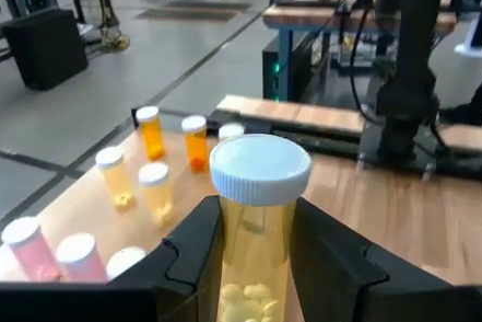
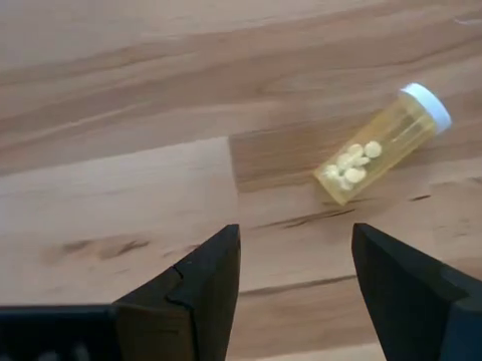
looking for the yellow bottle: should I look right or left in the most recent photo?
right
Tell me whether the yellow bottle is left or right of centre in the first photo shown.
left
